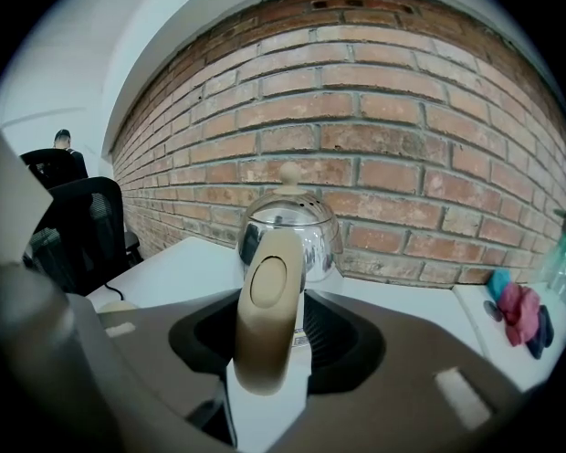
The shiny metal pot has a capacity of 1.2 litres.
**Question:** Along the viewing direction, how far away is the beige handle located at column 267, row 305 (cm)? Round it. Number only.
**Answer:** 7

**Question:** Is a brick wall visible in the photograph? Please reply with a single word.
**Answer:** Yes

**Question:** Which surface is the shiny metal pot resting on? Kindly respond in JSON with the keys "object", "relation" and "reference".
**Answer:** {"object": "shiny metal pot", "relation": "on", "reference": "white surface"}

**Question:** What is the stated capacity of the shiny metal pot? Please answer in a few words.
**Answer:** 1.2 litres

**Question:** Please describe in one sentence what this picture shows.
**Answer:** A wide-angle view from a gripper shows a shiny metal pot with a cream handle on a white surface before a brick wall, with black office chairs to the left and colourful soft items to the right.

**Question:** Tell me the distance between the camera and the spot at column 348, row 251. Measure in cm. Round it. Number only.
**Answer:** 27

